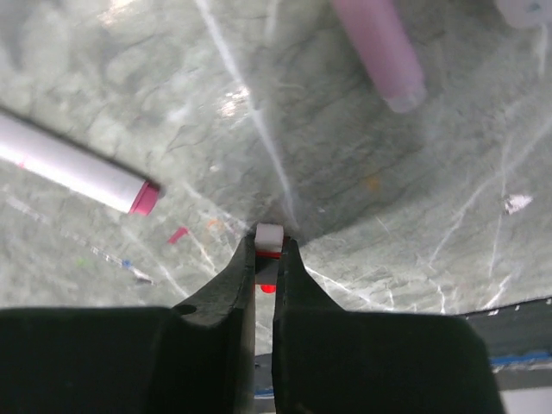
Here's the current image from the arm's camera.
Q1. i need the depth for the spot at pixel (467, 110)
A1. Approximately 3.8 inches

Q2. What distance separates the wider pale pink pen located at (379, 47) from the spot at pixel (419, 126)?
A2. Approximately 1.2 inches

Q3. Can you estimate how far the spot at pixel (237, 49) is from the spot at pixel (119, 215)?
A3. Approximately 3.8 inches

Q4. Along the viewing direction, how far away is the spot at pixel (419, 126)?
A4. Approximately 4.0 inches

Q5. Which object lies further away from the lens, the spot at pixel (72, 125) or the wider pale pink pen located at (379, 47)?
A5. The spot at pixel (72, 125)

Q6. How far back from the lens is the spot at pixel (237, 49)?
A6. Approximately 3.6 inches

